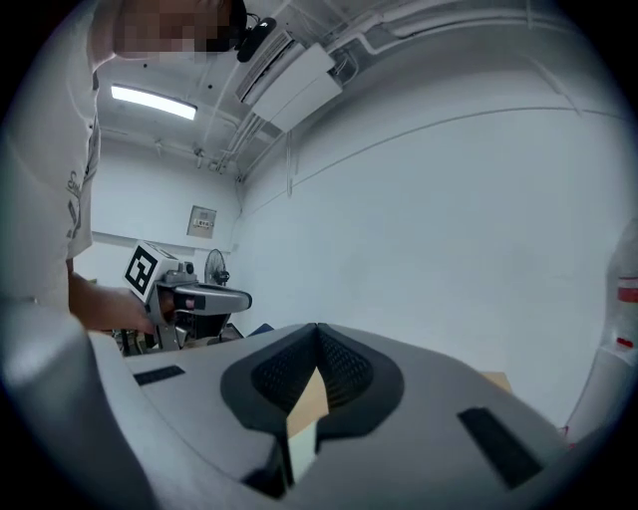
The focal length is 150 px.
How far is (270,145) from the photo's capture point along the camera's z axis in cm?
206.0

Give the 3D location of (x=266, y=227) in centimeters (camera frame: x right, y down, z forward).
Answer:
(-68.6, -30.9, 185.9)

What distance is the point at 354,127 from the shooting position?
1113mm

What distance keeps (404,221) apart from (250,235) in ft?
6.89

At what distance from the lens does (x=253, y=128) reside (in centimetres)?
166.6

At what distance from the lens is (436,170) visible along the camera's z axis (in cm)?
65.7

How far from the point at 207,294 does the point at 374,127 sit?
1454 millimetres

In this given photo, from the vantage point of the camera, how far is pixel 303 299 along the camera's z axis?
47.97 inches

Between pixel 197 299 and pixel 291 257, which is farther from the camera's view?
pixel 291 257

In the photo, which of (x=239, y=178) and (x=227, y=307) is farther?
(x=239, y=178)

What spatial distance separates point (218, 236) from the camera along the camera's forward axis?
2552mm

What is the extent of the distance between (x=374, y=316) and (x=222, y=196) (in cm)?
320.7

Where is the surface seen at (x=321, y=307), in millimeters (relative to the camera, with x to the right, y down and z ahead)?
(10, 413, 1077)

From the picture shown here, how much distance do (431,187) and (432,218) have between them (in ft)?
0.59

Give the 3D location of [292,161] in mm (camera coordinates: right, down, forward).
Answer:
(-351, -1144, 1735)

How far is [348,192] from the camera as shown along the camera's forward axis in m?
1.06

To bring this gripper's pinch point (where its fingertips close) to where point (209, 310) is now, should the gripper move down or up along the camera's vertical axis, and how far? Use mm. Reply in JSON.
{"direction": "down", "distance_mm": 26}

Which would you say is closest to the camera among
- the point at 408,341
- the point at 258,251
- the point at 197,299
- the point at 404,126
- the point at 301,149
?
the point at 197,299

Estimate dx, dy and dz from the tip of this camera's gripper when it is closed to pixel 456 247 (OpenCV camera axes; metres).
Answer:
(0.653, -0.073, 0.467)

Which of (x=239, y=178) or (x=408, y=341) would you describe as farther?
(x=239, y=178)

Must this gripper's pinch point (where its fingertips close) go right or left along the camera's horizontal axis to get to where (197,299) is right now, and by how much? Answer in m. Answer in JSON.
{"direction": "left", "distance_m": 0.154}

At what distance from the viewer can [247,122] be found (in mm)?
1552

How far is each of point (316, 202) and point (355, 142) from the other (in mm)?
617

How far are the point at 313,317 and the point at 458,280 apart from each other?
0.97 meters

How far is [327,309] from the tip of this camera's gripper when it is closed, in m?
1.00

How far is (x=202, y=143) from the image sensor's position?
5.617ft

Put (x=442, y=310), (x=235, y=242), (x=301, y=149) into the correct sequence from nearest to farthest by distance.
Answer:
(x=442, y=310) < (x=301, y=149) < (x=235, y=242)
